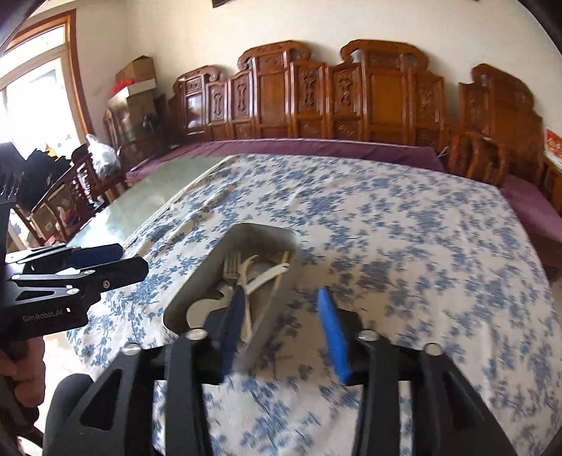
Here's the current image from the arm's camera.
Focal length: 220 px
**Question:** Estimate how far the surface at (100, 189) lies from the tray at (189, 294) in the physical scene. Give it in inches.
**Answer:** roughly 59.0 in

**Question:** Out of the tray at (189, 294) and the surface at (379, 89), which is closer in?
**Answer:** The closer one is the tray at (189, 294).

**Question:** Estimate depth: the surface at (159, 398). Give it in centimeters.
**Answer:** About 18.6 cm from the camera.

